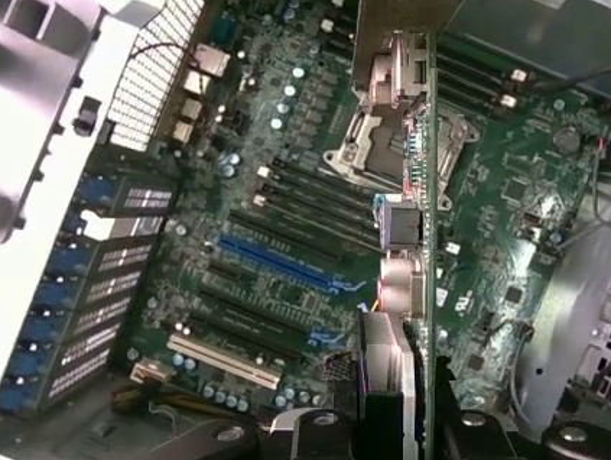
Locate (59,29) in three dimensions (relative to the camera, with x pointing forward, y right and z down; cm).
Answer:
(42.7, -17.9, -14.7)

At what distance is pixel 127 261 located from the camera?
0.390 m

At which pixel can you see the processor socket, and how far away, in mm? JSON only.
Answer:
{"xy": [370, 142], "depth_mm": 420}

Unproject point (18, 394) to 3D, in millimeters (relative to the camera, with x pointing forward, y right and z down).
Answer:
(327, -157, 90)

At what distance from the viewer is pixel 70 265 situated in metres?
0.323

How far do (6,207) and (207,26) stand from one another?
0.690ft

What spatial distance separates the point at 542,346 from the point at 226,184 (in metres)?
0.275

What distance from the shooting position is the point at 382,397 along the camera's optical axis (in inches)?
4.65

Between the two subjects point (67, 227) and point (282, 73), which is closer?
point (67, 227)

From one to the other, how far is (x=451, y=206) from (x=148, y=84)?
22.7cm

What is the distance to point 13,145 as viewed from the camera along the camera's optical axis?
45.8 cm

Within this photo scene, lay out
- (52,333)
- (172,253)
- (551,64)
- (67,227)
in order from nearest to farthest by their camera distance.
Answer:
1. (67,227)
2. (52,333)
3. (551,64)
4. (172,253)

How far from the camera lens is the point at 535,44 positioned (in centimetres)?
37.1

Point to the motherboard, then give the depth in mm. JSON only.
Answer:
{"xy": [270, 191], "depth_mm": 424}

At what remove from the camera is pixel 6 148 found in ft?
1.505

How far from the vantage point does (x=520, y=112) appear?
0.415 metres

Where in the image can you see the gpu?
(423, 191)

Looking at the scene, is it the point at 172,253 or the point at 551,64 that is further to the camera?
the point at 172,253

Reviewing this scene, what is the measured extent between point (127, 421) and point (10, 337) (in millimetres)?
116

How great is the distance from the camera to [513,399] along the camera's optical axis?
1.268 feet
